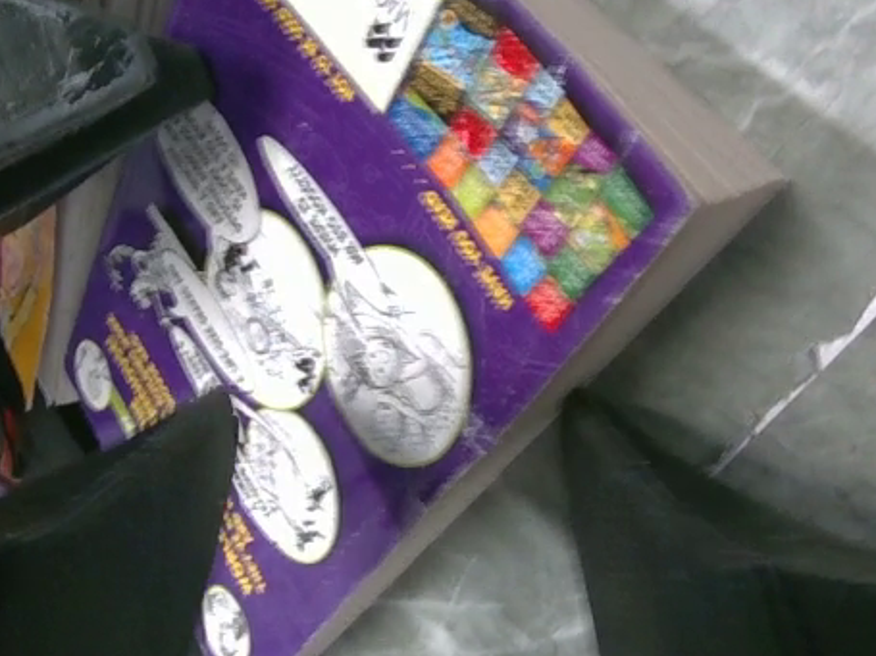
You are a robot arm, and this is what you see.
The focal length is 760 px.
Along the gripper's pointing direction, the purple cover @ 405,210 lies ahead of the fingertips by 19 mm.
